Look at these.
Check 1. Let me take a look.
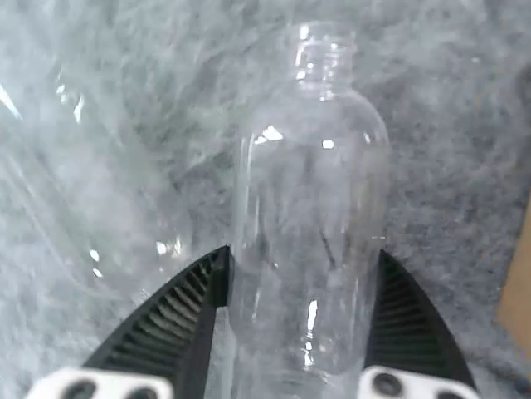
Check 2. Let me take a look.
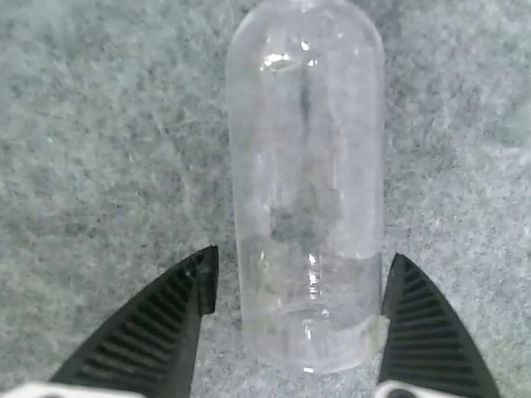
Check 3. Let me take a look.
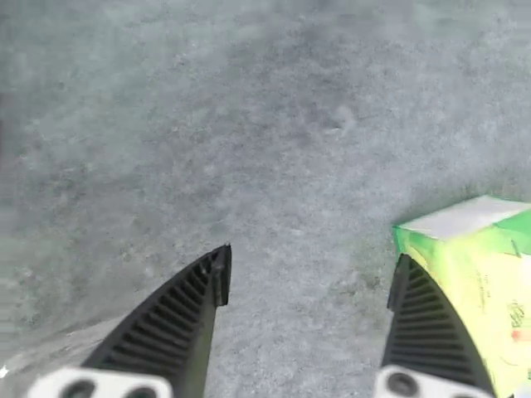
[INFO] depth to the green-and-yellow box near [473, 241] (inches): 9.9
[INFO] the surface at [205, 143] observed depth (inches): 10.2
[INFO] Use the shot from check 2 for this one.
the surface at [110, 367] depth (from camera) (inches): 3.4
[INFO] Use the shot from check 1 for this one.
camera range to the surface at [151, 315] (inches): 3.7
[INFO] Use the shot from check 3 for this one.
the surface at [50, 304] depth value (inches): 9.3
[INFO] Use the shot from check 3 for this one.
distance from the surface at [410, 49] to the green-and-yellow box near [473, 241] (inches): 6.2
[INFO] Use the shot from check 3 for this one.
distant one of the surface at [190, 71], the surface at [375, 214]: surface at [375, 214]
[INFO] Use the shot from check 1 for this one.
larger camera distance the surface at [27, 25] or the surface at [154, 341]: surface at [27, 25]
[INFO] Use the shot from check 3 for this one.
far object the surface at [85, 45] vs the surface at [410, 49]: surface at [410, 49]
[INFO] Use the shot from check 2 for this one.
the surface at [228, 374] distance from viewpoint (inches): 6.0
